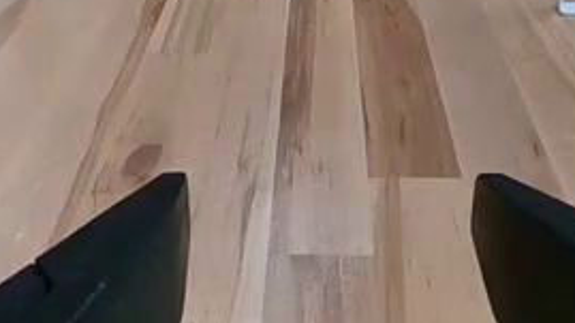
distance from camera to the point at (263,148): 35.4 cm
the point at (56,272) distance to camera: 7.2 cm
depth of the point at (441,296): 28.1 cm
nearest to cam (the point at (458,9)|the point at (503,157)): the point at (503,157)
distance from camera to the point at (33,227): 31.2 cm
